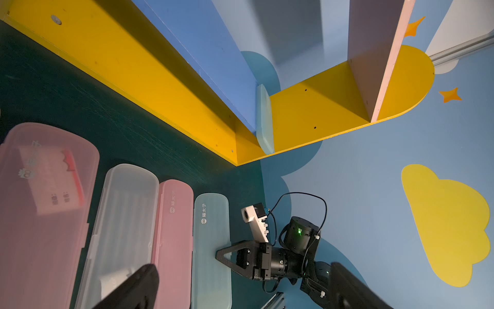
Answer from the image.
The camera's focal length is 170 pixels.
Q1. How far does the hand have to reach forward to get level with the pink case at (172, 246)?
Options: 6.6 centimeters | 14.5 centimeters | 3.0 centimeters
A1. 14.5 centimeters

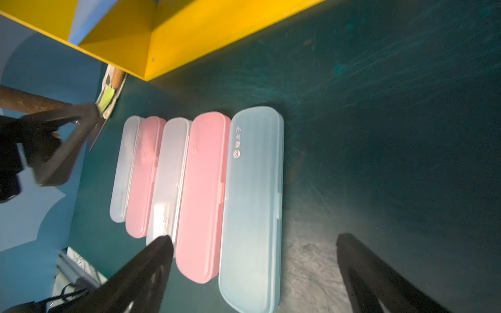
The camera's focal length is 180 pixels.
Q2. How far does the hand have to reach forward to get level with the pink case at (202, 201)?
Options: 13.2 centimeters | 7.2 centimeters
A2. 13.2 centimeters

